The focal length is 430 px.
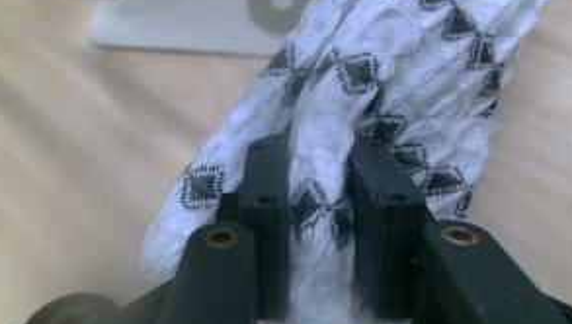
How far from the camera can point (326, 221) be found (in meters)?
0.08

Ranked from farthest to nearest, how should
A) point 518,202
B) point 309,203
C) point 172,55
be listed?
point 172,55 > point 518,202 > point 309,203

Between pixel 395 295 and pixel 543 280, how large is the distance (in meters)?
0.06

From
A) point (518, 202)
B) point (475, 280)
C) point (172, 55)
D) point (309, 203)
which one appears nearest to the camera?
point (475, 280)

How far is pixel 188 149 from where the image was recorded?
132 millimetres

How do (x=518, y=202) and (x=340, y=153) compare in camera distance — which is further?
(x=518, y=202)

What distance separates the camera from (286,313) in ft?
0.26

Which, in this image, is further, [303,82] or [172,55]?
[172,55]

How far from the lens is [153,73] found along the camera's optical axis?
14.7 centimetres

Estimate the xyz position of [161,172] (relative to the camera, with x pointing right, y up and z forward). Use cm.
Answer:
(-3.8, -0.3, 12.8)

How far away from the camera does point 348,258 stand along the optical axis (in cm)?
8.1

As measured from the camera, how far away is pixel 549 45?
0.497 ft

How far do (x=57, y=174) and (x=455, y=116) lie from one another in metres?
0.11

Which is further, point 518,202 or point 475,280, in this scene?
point 518,202

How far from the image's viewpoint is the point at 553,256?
0.380 feet

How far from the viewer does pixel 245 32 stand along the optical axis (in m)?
0.15

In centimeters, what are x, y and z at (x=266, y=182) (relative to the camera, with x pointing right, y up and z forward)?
(-0.4, -0.4, 8.1)

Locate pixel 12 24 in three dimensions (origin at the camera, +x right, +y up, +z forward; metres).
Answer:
(-0.106, 0.053, 0.159)

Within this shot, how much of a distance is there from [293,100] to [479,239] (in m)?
0.05

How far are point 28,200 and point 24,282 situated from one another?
25 millimetres

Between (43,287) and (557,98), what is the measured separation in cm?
16.6

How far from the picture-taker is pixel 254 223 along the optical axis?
0.245 ft

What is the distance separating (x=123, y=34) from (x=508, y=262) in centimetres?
14.3
